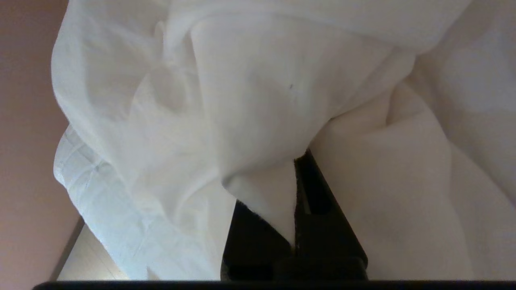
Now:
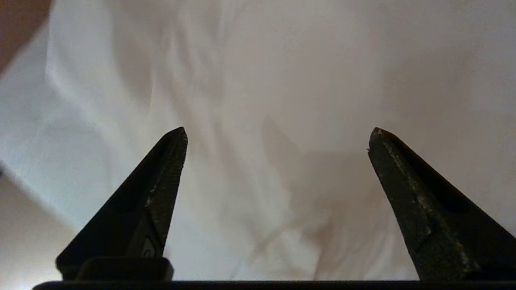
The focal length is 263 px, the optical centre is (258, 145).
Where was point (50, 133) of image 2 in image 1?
[98, 175]
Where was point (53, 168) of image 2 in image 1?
[100, 210]
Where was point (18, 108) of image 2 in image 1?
[77, 152]
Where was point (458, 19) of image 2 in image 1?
out of view
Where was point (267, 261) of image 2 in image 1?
out of view
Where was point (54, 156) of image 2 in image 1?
[100, 197]
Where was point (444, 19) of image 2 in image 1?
out of view
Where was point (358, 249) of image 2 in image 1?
out of view
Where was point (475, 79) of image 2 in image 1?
out of view
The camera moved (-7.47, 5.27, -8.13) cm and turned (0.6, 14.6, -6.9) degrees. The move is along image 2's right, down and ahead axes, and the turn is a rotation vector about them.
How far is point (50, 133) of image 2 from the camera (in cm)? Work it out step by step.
Same point in image 1: (98, 175)
Lens distortion: small
Without the rotation = (98, 175) rotated by (-0.6, -14.6, 6.9) degrees = (-17, 156)
Parallax in x = -17 - 50 = -67 px
Pixels from centre = -17 - 258 = -275 px
Depth = (focal length * move right - pixels from centre * move ahead) / parallax = (263 * (-7.47) - (-275) * (-8.13)) / (-67) = (-1964.61 - 2235.75) / (-67) = -4200.36 / (-67) = 62.7 cm
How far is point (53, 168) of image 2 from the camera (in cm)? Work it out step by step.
Same point in image 1: (100, 210)
Lens distortion: small
Without the rotation = (100, 210) rotated by (-0.6, -14.6, 6.9) degrees = (-20, 200)
Parallax in x = -20 - 53 = -73 px
Pixels from centre = -20 - 258 = -278 px
Depth = (focal length * move right - pixels from centre * move ahead) / parallax = (263 * (-7.47) - (-278) * (-8.13)) / (-73) = (-1964.61 - 2260.14) / (-73) = -4224.75 / (-73) = 57.9 cm
